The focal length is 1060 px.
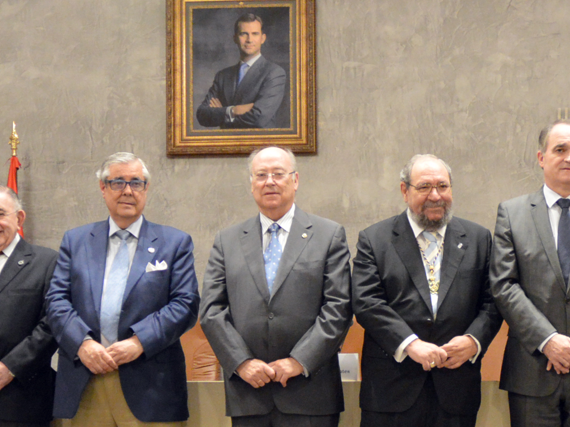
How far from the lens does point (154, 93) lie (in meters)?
6.46

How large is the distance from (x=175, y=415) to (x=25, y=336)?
659mm

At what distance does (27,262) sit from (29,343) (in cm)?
33

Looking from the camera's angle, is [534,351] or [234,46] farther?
[234,46]

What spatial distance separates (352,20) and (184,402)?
3.26 meters

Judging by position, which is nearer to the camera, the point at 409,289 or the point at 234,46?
the point at 409,289

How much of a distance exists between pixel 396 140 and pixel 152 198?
1469mm

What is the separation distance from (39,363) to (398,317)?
131 centimetres

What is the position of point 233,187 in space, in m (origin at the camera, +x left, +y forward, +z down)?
(0.29, 6.31, -0.15)

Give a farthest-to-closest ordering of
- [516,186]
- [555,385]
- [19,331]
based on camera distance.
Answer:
1. [516,186]
2. [19,331]
3. [555,385]

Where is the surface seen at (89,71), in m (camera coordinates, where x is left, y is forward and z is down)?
(1.14, 6.53, -0.84)

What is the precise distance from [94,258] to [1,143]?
292 cm

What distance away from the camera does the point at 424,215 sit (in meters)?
3.55

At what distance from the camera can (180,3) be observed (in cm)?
646

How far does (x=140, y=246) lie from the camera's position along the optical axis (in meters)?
3.86

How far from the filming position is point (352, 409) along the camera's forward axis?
12.0ft

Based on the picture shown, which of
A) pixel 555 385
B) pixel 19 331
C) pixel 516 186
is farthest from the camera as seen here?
pixel 516 186

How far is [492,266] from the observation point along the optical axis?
11.3 ft

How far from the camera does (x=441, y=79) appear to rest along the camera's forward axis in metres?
6.19

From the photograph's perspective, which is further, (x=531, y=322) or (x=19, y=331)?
(x=19, y=331)

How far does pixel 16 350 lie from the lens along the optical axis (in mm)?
3812

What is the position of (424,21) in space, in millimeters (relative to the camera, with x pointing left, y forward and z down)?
(-828, 6232, -1137)

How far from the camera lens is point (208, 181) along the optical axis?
6343 mm
